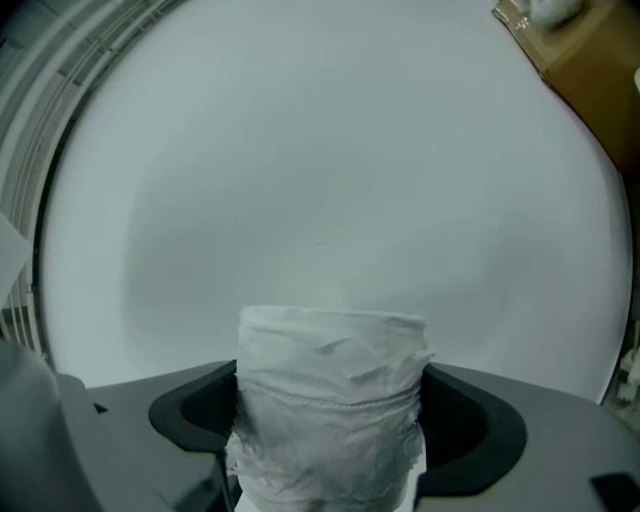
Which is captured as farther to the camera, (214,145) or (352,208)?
(214,145)

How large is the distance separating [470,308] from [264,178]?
0.259 metres

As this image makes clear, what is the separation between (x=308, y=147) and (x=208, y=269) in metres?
0.170

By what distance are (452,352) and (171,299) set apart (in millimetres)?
330

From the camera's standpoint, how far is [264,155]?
0.612 ft

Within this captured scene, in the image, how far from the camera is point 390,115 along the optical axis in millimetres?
176

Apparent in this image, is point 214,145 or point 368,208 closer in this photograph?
point 368,208

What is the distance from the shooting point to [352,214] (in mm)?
171

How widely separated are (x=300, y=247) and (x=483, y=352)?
0.235 m

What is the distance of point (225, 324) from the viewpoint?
175mm

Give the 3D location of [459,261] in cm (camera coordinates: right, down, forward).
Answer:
(14.4, 0.4, 15.5)

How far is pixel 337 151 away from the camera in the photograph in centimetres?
17.8

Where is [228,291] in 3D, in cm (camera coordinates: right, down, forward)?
(-9.7, 3.6, 17.8)

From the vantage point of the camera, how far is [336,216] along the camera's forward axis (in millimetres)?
172

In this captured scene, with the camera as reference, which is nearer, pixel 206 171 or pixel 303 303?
pixel 303 303

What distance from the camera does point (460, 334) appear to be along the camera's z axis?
145mm

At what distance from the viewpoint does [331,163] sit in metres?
0.177
